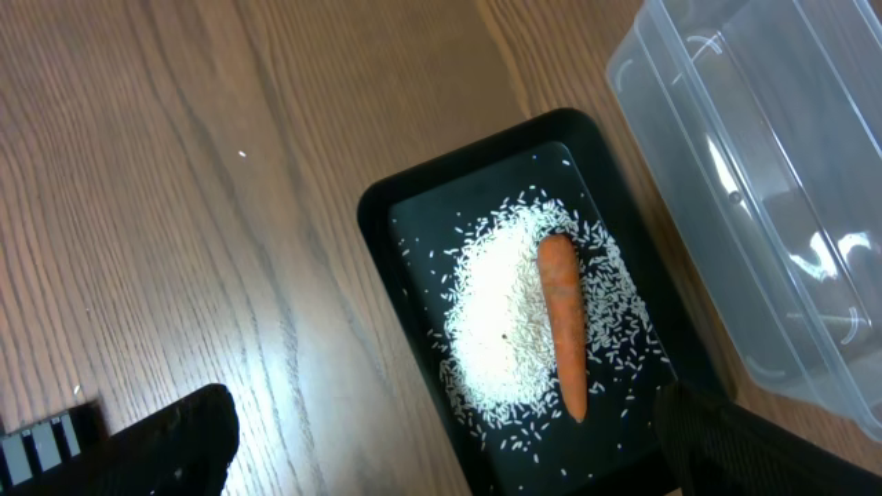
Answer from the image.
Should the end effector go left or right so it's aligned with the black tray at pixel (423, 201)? Left.
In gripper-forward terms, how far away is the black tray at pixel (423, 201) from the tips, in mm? 262 mm.
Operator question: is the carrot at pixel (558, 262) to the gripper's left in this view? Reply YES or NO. NO.
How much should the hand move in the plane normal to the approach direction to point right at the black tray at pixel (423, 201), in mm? 16 mm left / 50 mm down.
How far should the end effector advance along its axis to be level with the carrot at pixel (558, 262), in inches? 8.6 in.
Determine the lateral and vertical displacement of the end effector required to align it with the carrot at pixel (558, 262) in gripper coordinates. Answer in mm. 83 mm right / 80 mm down.
